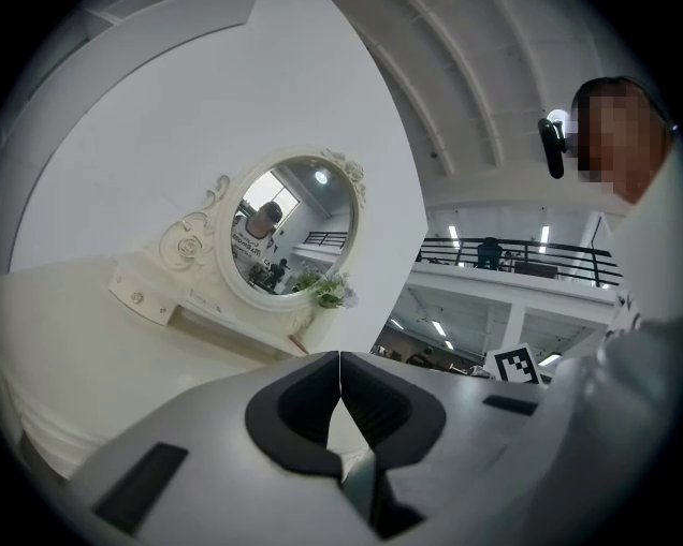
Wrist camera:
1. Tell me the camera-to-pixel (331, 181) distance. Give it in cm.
around 63.5 cm
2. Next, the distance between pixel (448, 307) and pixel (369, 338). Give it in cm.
around 333.5 cm
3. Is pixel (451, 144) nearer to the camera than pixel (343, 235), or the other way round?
pixel (343, 235)
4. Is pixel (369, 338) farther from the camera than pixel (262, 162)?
yes
